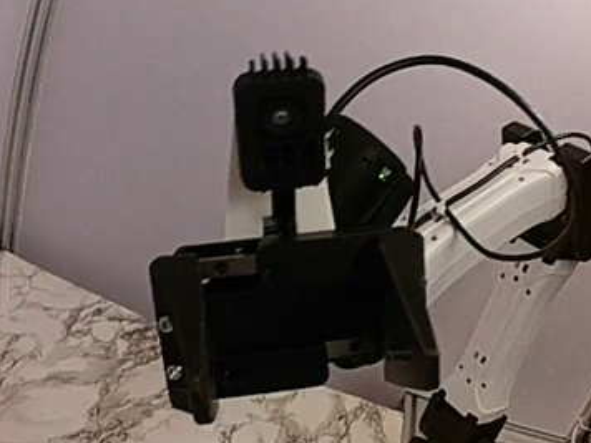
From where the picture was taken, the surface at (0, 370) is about 607 mm away.
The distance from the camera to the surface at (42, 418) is 560 mm.
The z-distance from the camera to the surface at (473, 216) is 402 mm.
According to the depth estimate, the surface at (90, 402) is 615 mm from the camera.
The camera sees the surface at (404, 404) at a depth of 799 mm.
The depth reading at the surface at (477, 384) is 538 mm.
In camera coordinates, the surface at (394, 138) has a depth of 734 mm.
